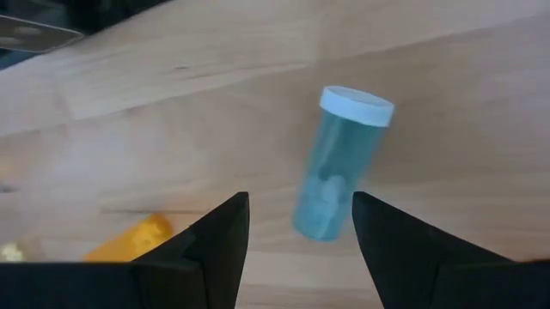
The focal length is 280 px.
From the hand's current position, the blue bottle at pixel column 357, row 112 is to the right.
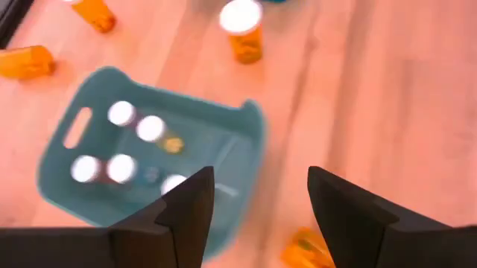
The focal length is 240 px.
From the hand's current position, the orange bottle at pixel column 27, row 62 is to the left.
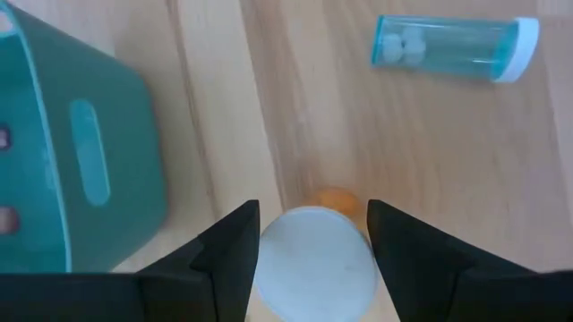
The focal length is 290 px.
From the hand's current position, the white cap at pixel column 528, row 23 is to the right.
